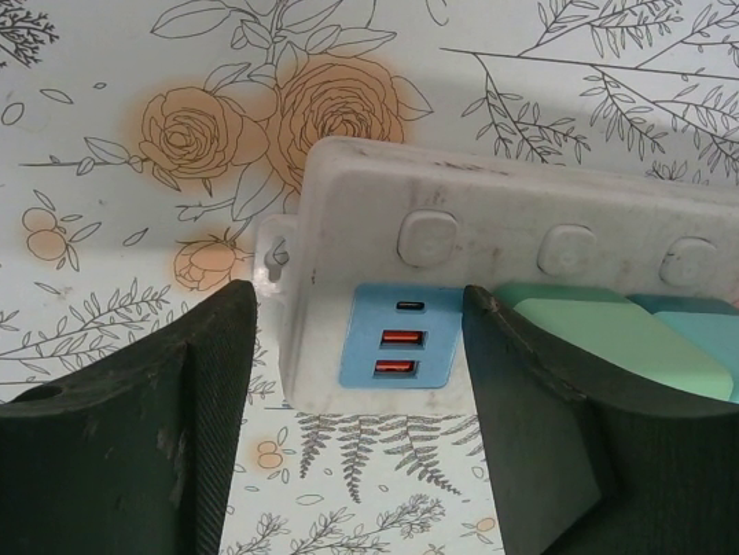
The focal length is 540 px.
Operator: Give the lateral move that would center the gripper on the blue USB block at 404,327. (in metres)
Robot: Right: 0.014 metres
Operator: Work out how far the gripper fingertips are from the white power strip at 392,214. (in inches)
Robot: 1.0 inches
